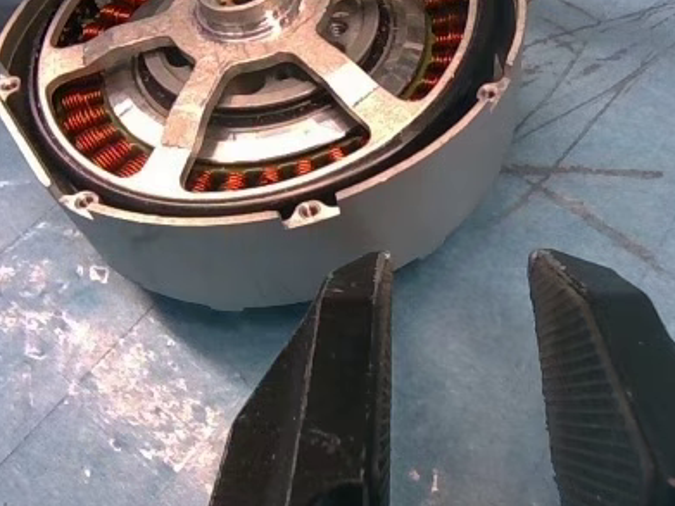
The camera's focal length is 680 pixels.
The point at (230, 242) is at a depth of 102 mm.
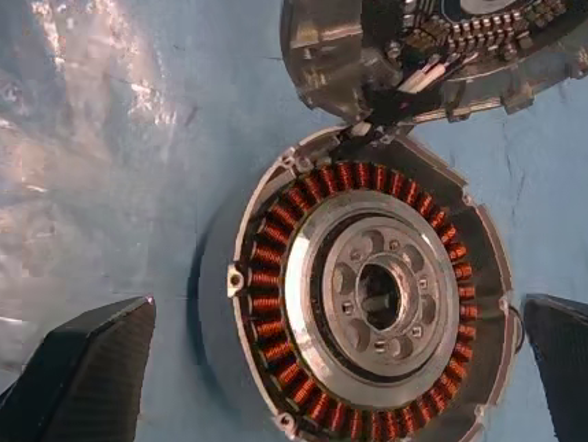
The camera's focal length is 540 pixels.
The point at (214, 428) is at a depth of 154 mm.
